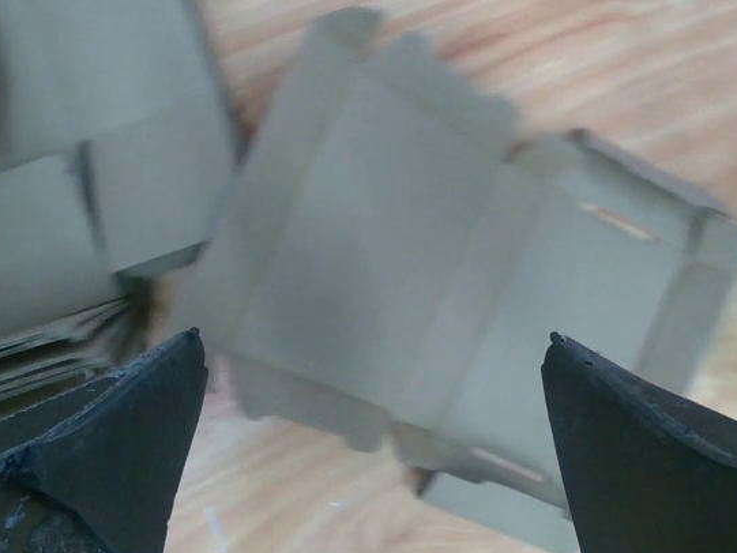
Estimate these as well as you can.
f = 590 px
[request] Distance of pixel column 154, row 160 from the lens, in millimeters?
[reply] Estimated at 224 millimeters.
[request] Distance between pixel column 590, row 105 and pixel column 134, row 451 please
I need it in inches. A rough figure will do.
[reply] 10 inches
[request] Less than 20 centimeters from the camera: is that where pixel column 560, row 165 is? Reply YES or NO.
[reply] NO
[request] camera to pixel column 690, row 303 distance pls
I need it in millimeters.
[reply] I'd say 282 millimeters.
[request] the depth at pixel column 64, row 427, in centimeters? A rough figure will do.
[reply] 9 centimeters from the camera.
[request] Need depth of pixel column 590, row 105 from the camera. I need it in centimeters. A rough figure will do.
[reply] Close to 28 centimeters.
